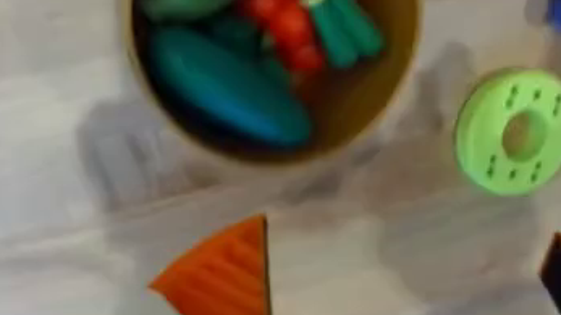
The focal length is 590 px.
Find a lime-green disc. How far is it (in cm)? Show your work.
Position in the image: (516, 123)
Edges: (516, 71), (516, 194)
Span in pixels = 194 - 71 = 123 px
Actual span ≈ 8.7 cm
Distance from the camera = focal length * actual span / span in pixels = 590 * 8.7 / 123 = 41.7 cm
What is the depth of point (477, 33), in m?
0.397
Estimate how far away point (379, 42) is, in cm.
29.8
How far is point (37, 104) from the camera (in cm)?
33.7
